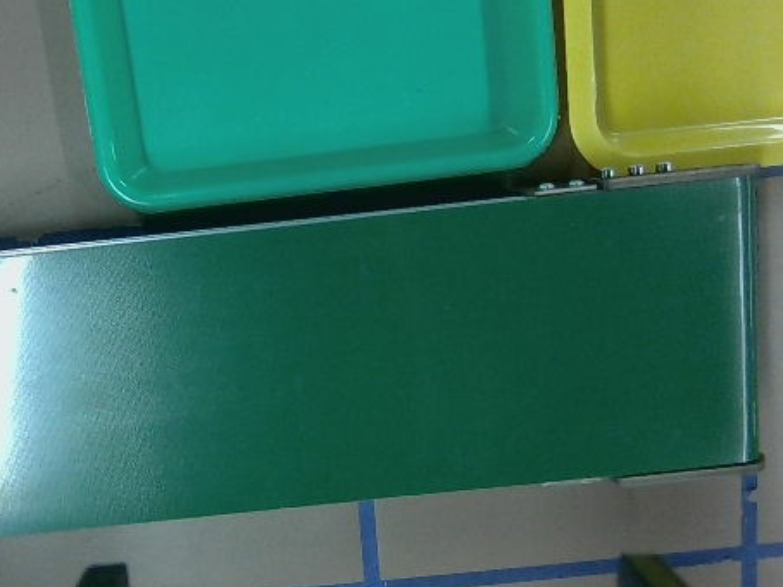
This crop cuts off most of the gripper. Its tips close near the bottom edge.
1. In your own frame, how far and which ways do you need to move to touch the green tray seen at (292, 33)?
2 centimeters left; 17 centimeters up; 31 centimeters forward
